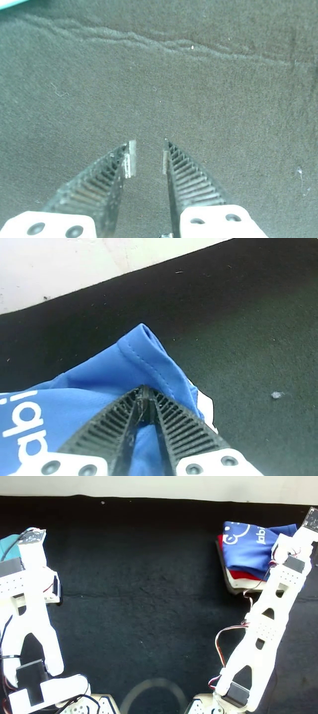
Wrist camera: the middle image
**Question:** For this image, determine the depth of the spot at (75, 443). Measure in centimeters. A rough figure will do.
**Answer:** 8 centimeters

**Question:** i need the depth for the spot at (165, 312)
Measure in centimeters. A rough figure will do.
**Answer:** 24 centimeters

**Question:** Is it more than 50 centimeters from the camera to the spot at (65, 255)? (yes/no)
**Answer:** no

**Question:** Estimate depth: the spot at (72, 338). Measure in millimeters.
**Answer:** 230 millimeters

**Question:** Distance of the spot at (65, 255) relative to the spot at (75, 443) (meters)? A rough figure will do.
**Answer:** 0.20 meters

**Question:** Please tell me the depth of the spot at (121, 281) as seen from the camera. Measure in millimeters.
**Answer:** 266 millimeters

